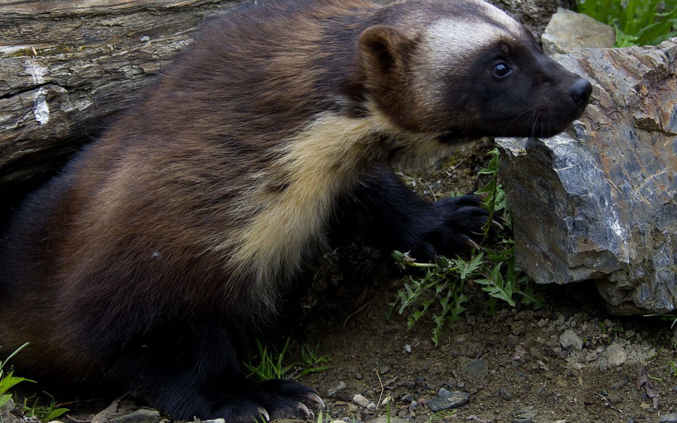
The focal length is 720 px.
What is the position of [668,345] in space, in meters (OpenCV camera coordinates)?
(1.74, 0.71, 3.77)

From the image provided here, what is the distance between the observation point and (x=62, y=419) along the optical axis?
4.53m

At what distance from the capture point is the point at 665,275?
3.63 metres

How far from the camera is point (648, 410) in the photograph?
11.5 feet

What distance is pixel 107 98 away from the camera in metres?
4.57

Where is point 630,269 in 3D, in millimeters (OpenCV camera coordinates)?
(1455, 289, 3567)

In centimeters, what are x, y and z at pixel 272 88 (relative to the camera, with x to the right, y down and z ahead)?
(-33, -61, 357)

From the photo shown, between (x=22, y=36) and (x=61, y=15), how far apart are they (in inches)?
10.8

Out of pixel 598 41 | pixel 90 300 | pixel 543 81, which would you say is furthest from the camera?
pixel 598 41

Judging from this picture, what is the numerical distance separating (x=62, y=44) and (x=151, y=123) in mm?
1095

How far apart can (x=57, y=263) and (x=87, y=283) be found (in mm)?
453

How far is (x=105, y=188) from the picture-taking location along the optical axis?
394 cm

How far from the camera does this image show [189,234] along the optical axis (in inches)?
142

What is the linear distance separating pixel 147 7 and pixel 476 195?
249 cm

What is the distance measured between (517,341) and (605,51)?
1.70 metres

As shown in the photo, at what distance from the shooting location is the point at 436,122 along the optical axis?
347 cm

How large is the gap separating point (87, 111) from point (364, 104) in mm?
2004

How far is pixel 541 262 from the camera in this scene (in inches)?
147

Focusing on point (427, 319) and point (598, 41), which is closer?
point (427, 319)

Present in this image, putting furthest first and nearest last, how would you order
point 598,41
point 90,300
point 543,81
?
1. point 598,41
2. point 90,300
3. point 543,81

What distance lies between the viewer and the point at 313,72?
353 cm

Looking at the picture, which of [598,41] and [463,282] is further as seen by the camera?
[598,41]
